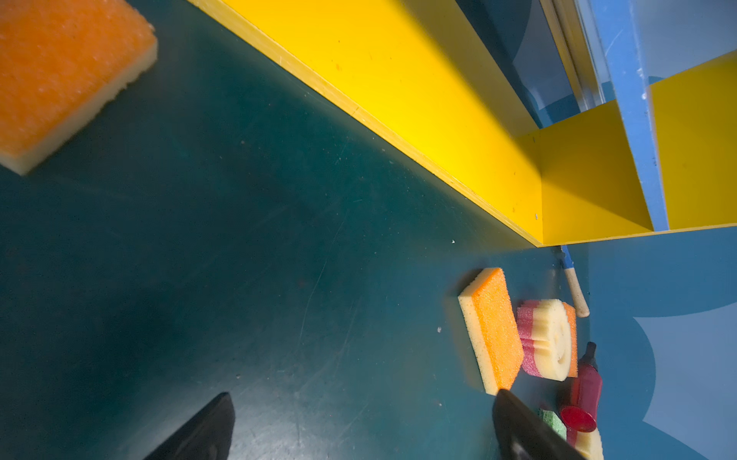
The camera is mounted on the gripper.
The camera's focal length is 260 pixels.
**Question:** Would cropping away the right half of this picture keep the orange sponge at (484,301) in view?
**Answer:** no

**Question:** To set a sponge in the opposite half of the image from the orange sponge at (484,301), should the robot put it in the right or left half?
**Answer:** left

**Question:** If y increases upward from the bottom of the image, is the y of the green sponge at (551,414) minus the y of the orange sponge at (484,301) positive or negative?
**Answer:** negative

